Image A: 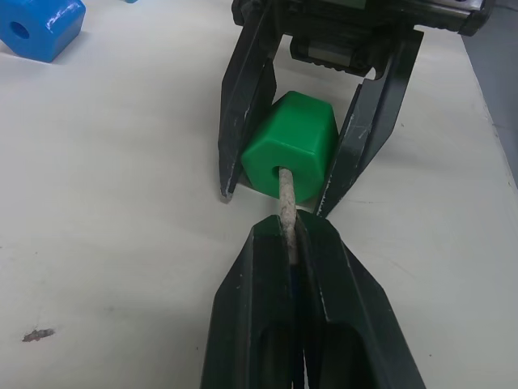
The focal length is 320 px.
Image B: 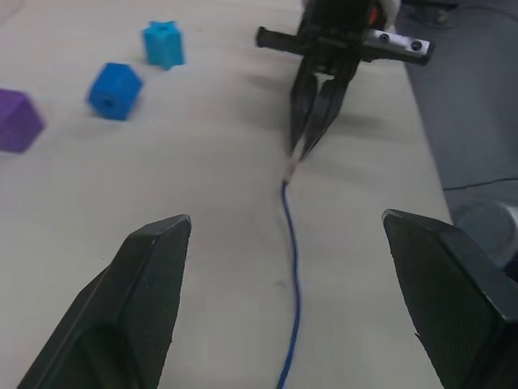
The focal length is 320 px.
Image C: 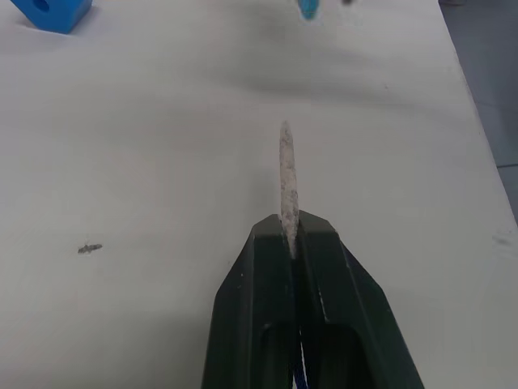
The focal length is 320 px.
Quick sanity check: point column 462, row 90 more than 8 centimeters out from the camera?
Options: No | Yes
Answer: Yes
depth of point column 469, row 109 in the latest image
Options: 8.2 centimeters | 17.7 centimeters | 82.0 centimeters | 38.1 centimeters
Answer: 17.7 centimeters
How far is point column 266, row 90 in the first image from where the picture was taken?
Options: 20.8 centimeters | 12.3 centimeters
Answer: 12.3 centimeters
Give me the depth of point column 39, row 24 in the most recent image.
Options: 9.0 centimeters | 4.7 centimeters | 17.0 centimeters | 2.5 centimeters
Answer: 17.0 centimeters
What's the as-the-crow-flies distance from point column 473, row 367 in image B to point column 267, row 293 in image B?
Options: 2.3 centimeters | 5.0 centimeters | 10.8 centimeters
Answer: 10.8 centimeters
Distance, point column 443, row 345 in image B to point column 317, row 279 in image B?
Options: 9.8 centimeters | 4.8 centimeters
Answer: 9.8 centimeters
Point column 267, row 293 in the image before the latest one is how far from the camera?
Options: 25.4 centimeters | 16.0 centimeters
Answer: 16.0 centimeters
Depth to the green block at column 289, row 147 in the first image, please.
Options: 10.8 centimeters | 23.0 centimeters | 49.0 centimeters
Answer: 10.8 centimeters
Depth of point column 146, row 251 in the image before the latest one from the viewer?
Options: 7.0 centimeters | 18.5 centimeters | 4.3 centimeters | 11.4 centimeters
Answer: 7.0 centimeters
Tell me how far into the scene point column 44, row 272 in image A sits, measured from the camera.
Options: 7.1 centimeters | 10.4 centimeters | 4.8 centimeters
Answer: 10.4 centimeters
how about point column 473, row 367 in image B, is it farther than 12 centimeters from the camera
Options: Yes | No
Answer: No
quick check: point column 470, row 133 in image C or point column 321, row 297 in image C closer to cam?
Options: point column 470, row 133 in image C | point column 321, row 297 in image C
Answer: point column 321, row 297 in image C
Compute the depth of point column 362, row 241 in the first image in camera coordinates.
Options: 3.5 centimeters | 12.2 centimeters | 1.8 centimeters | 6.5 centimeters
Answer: 12.2 centimeters
